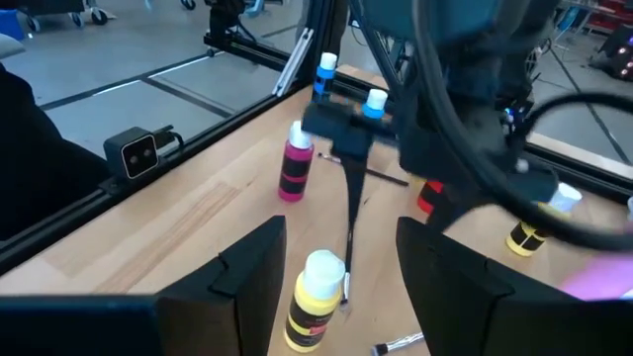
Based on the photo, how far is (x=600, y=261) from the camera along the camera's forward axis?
0.935 ft

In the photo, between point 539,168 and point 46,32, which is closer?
point 539,168

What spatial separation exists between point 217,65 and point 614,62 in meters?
5.343

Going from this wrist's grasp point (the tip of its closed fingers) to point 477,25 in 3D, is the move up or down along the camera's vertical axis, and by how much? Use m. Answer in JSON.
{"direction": "up", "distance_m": 0.082}

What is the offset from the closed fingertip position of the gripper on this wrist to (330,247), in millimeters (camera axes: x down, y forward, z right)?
(62, 248, 7)

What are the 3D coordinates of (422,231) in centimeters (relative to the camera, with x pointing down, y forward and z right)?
(1.6, 9.1, 3.1)

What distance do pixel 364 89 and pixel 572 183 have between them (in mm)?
422

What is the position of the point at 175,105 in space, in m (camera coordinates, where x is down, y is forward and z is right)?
(-0.463, 2.113, -0.919)

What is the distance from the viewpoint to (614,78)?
437.9 centimetres

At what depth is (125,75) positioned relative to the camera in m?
2.305

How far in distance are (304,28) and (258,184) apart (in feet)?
1.321

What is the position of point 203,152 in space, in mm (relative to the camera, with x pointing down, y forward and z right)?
(-32, 447, -155)

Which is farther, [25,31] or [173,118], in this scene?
[25,31]

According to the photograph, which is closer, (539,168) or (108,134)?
(539,168)

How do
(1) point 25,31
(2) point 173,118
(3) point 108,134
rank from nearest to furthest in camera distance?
(3) point 108,134, (2) point 173,118, (1) point 25,31

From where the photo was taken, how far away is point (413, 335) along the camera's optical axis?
290 millimetres

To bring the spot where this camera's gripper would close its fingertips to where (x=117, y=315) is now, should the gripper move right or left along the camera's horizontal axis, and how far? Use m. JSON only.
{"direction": "left", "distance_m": 0.032}

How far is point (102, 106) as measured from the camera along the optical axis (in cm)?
195.4

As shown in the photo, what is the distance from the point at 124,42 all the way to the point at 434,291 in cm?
339.2

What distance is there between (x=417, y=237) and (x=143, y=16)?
4.161 metres

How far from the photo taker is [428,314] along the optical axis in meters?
0.083

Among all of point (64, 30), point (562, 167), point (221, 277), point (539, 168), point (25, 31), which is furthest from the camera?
point (64, 30)

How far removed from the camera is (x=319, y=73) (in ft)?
1.877

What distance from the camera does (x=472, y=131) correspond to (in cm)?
17.2

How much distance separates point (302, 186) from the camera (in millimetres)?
394

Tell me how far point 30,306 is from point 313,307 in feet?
0.674

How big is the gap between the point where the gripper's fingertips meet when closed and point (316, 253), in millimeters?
121
